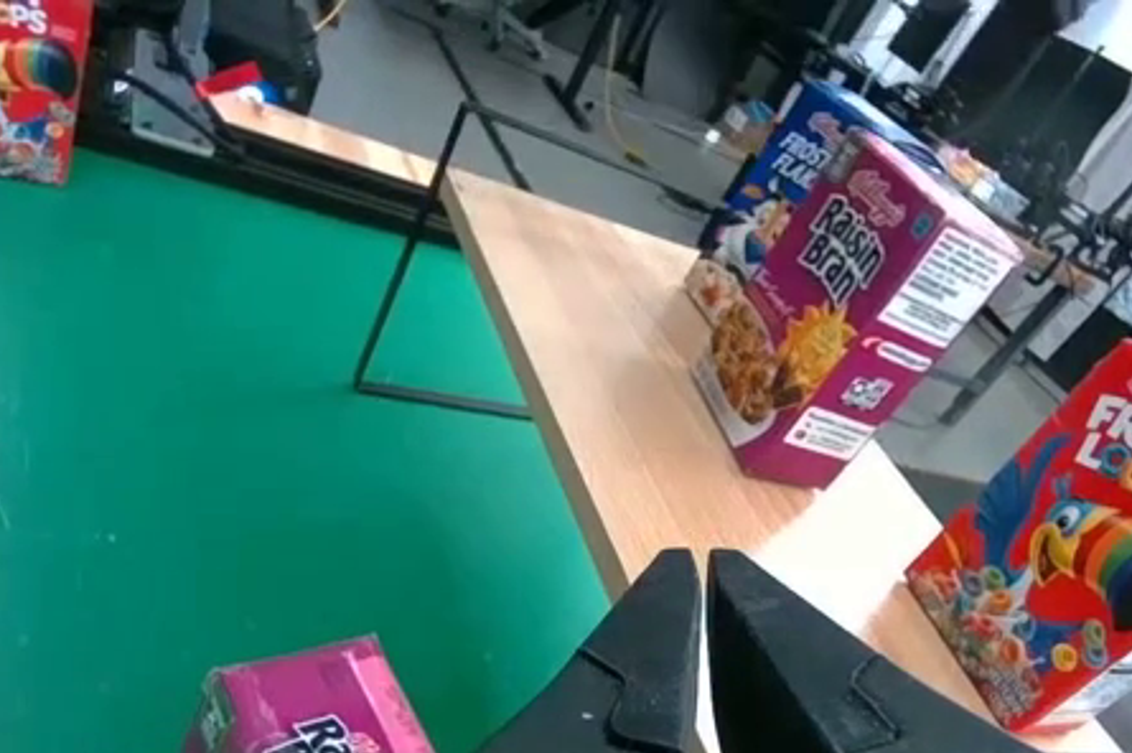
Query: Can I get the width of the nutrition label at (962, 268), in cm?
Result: 3.8
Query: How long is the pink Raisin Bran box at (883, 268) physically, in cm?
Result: 12.5
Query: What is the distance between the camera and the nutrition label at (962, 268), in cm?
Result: 28.9
